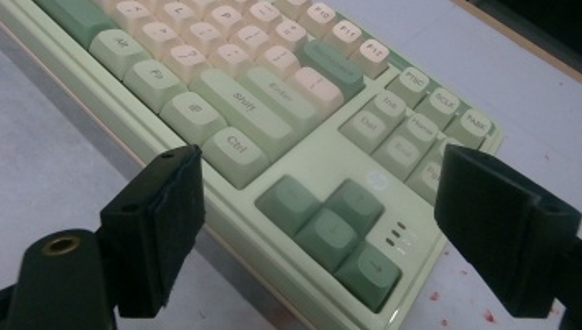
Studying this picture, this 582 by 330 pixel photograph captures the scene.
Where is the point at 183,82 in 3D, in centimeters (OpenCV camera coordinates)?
(-4.6, -3.5, 15.3)

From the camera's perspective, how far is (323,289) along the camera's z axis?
4.76 inches

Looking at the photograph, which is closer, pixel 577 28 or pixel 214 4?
pixel 214 4

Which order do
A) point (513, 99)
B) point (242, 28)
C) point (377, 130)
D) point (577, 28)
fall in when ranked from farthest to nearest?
point (577, 28) → point (513, 99) → point (242, 28) → point (377, 130)

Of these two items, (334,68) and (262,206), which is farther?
(334,68)

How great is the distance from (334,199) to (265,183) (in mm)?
28

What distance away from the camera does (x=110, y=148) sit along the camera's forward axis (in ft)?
0.503

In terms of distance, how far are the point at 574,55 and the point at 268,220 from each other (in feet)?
5.455

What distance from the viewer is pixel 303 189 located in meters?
0.136

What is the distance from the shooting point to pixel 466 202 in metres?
0.087

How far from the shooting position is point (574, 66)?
1.339m

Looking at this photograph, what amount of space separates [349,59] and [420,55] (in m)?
0.122

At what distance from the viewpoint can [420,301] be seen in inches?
6.12

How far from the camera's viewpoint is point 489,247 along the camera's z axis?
0.080 meters

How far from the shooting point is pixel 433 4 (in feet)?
1.190

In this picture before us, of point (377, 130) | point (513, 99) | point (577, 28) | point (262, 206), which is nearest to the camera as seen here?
point (262, 206)

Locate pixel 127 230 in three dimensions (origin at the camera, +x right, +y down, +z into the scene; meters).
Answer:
(-0.030, 0.012, 0.065)

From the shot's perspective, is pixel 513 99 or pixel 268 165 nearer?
pixel 268 165

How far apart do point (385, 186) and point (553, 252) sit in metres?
0.087

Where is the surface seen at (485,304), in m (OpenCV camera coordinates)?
(0.090, 0.065, 0.165)

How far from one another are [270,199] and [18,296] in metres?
0.085

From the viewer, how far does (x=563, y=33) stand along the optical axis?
131.0 centimetres

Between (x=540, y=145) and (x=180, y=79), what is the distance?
25.8 centimetres
